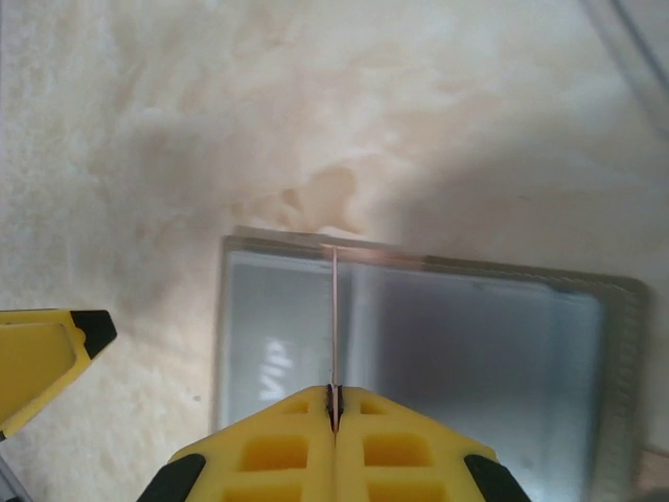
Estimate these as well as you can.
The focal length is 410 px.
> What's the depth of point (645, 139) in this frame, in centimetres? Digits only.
9.8
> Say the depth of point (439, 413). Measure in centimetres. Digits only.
12.2
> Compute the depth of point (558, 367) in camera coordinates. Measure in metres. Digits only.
0.102
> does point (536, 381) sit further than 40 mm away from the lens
yes
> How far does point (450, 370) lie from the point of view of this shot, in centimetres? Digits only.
12.1
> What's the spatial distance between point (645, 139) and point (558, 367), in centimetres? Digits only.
5.9
